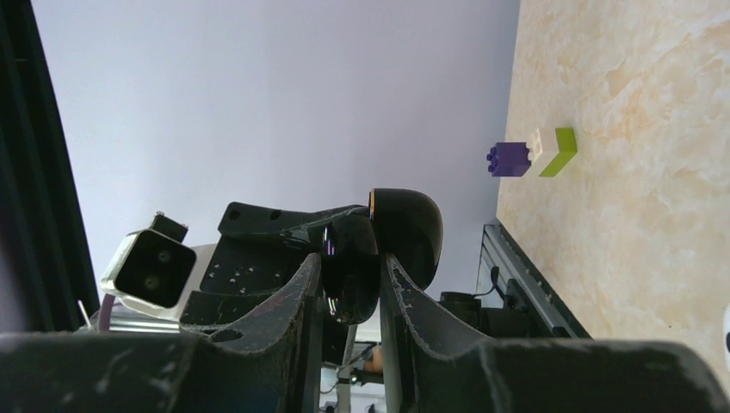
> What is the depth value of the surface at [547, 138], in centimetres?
41.5 cm
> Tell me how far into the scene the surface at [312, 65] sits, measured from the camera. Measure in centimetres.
71.6 cm
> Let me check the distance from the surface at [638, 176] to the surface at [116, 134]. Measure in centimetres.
90.5 cm
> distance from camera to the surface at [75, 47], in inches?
28.9 in
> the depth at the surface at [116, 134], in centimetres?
78.5 cm
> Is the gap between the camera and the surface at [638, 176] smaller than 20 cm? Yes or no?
No
